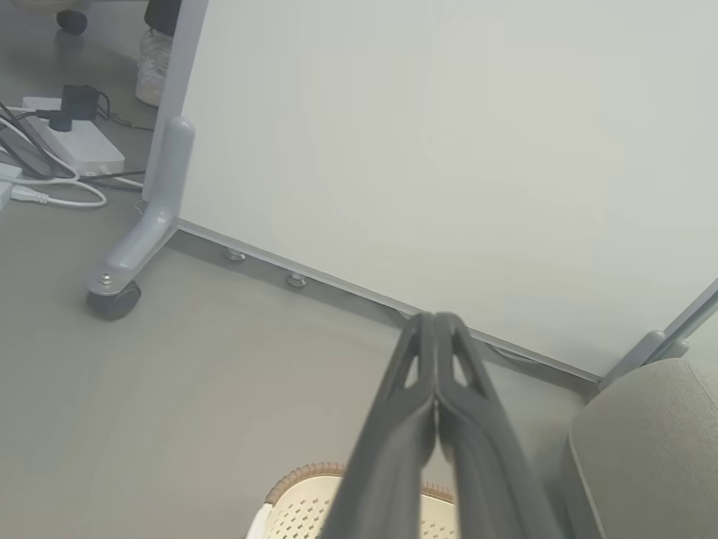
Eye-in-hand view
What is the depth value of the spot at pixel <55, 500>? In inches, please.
20.0
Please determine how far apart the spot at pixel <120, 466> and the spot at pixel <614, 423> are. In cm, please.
61.8
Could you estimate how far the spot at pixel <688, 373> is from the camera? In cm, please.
56.3
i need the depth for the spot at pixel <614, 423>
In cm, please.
60.6
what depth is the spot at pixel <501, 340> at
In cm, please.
91.5
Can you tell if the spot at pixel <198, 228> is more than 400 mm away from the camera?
Yes
